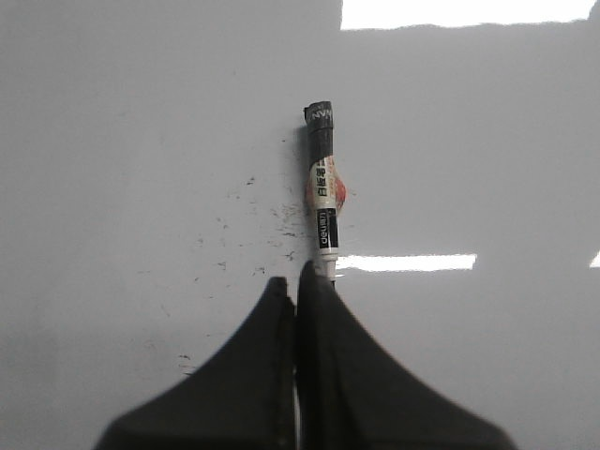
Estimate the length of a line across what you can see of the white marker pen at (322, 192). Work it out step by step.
Actual span ≈ 2.9 cm
Edge pixels: (306, 193), (345, 192)
Span in the image = sqrt((345 - 306)^2 + (193 - 192)^2) = 39 px
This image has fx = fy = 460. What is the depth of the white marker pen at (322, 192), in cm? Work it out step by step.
Distance = focal length * actual span / span in the image = 460 * 2.9 / 39 = 34.2 cm
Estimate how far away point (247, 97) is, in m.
0.36
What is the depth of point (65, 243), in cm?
33.9
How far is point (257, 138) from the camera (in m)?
0.36
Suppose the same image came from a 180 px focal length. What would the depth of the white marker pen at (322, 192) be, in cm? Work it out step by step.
Distance = focal length * actual span / span in the image = 180 * 2.9 / 39 = 13.4 cm
